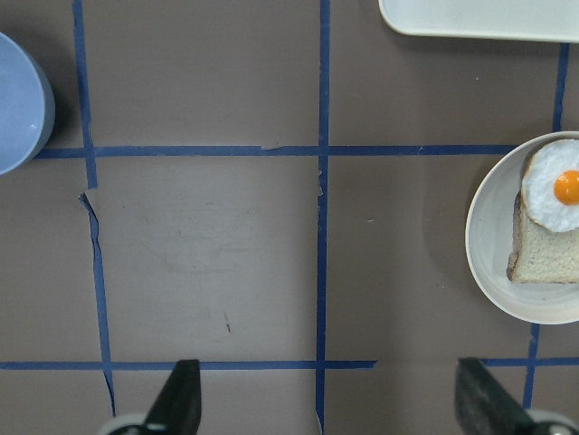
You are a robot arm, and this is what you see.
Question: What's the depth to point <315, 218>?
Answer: 44.7 centimetres

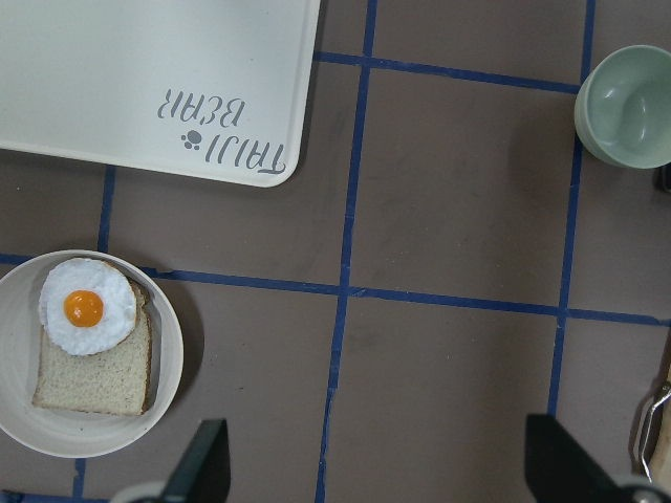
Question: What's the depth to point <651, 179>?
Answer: 52.6 centimetres

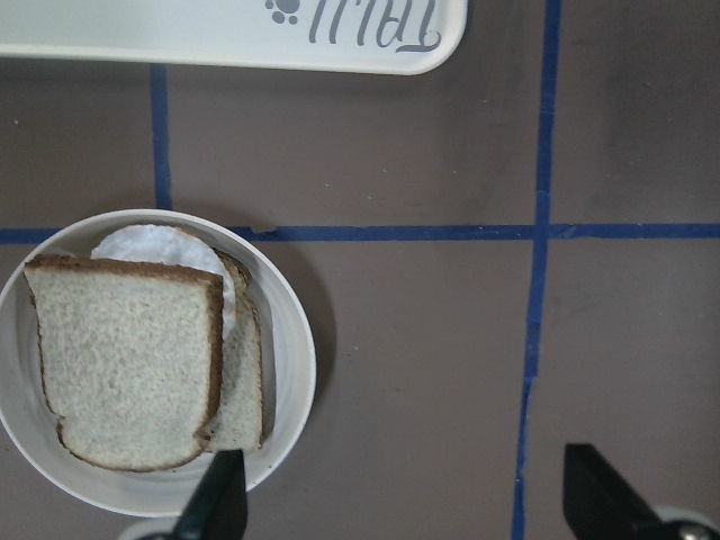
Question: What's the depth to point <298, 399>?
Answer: 33.5 centimetres

